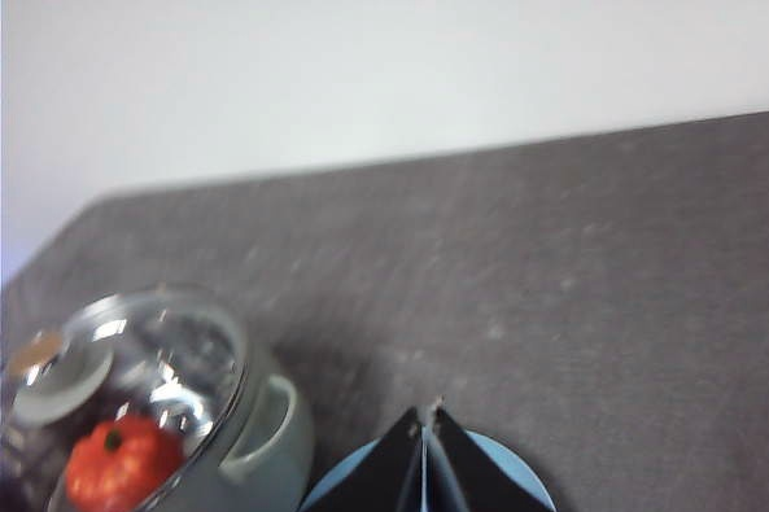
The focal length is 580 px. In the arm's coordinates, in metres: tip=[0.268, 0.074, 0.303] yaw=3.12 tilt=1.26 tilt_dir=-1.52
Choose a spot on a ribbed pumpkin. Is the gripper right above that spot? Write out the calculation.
Ribbed pumpkin: at (121, 464)
Spot straight below the gripper: below the picture
Error right in the picture ≈ -0.256 m
Error up in the picture ≈ 0.157 m
Picture right, in the arm's axes = (cos(yaw), sin(yaw)) = (cos(3.12), sin(3.12)) = (-1.000, 0.022)
Picture up, in the arm's axes = (-sin(yaw), cos(yaw)) = (-0.022, -1.000)
Move = error right × picture right + error up × picture up = -0.256 × (-1.000, 0.022) + 0.157 × (-0.022, -1.000) = (0.253, -0.163) m
New position = tip + move = (0.268, 0.074) + (0.253, -0.163) = (0.521, -0.089) m
Length of the move = √(0.253² + (-0.163)²) = 0.301 m
Lined up (within 0.02 m)? 0.301 ≥ 0.02, so no
